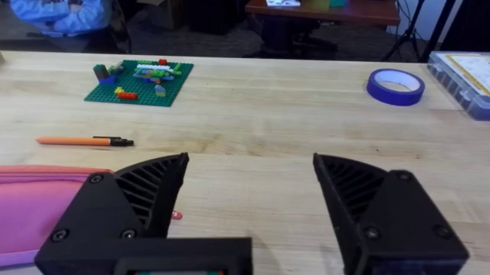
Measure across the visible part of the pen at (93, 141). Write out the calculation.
Actual size ≈ 14.4 cm
Edge pixels: (37, 141), (133, 141)
Size in the image = 133 - 37 = 96 px
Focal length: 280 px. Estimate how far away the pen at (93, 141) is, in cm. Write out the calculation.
Distance from the camera = focal length × actual size / size in the image = 280 × 14.4 / 96 = 42.0 cm
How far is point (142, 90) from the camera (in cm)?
52.7
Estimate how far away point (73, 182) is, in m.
0.266
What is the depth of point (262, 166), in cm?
38.9
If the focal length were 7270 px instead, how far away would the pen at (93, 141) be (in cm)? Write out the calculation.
Distance from the camera = focal length × actual size / size in the image = 7270 × 14.4 / 96 = 1090.5 cm
